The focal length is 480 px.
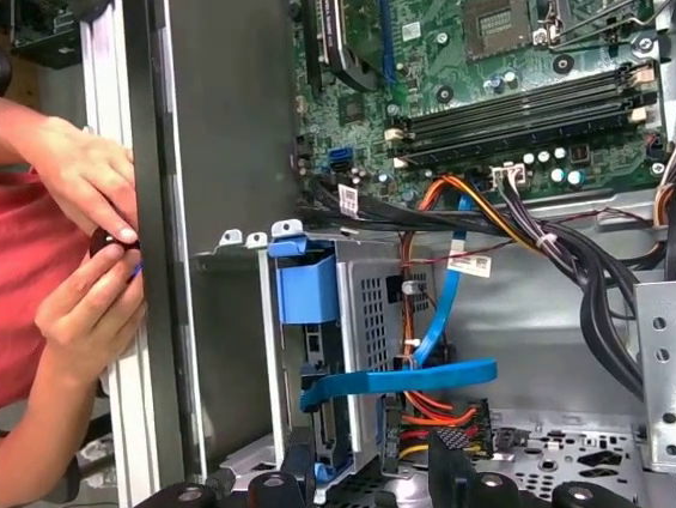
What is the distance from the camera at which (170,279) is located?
0.24m

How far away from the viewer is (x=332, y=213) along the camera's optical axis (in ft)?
1.00

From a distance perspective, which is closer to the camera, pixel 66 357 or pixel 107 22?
pixel 66 357

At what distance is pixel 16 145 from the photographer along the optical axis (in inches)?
20.05

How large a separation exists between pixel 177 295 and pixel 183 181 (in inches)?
2.28

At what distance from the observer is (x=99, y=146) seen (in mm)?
472

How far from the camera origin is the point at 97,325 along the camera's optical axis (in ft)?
1.45

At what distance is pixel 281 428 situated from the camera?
0.748 ft

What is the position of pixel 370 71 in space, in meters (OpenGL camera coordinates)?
(0.022, 0.123, -0.323)

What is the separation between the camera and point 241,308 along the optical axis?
0.30m

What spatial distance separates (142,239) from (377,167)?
0.18 m

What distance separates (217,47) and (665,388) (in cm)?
28.3

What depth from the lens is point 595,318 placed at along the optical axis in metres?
0.20

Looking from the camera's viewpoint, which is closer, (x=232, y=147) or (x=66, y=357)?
(x=232, y=147)

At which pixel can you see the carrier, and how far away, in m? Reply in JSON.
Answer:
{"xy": [306, 285], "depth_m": 0.217}

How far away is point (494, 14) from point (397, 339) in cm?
22.1

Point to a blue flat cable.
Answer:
[400,380]

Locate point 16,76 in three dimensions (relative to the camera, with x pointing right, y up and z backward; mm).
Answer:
(-1258, 695, -1864)

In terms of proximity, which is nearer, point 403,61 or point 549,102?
point 549,102
